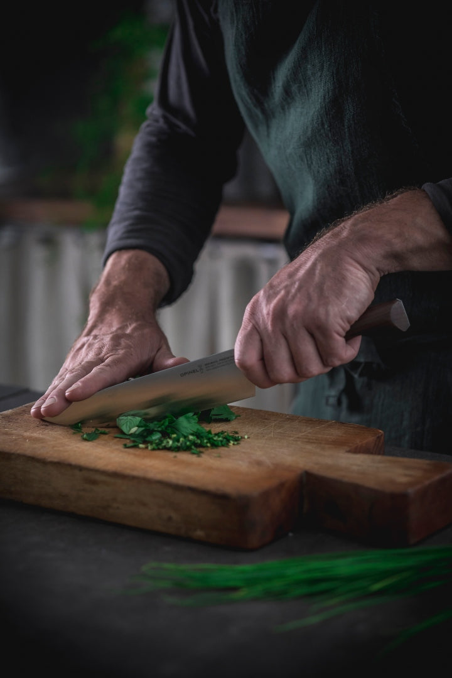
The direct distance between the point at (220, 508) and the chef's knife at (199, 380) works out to 6.6 inches.
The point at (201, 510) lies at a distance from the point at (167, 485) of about 1.3 inches.
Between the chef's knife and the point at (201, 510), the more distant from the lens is the chef's knife.
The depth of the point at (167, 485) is 33.0 inches.
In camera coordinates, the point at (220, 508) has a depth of 32.2 inches.
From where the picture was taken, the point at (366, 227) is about 35.4 inches away.
